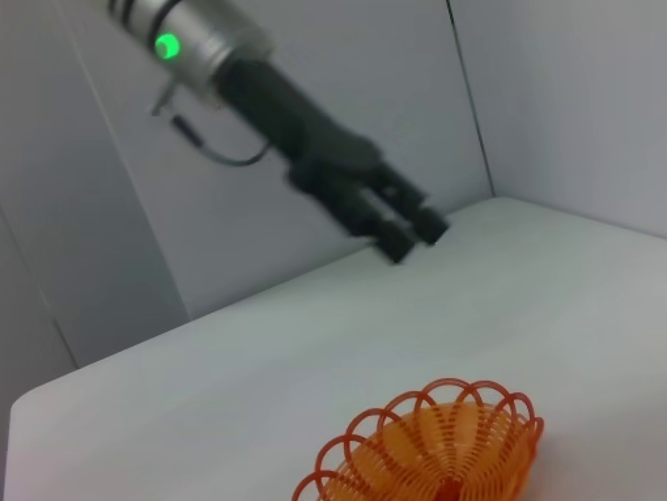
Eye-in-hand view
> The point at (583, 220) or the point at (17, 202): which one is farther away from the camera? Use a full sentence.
Comparing the point at (17, 202) and the point at (583, 220), the more distant object is the point at (17, 202).
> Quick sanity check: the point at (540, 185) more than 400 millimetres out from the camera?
yes
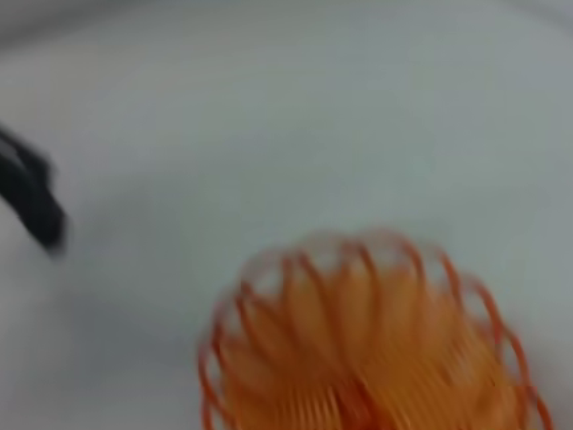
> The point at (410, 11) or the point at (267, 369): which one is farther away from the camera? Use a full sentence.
Comparing the point at (267, 369) and the point at (410, 11), the more distant object is the point at (410, 11).
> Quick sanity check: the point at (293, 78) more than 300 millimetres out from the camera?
yes
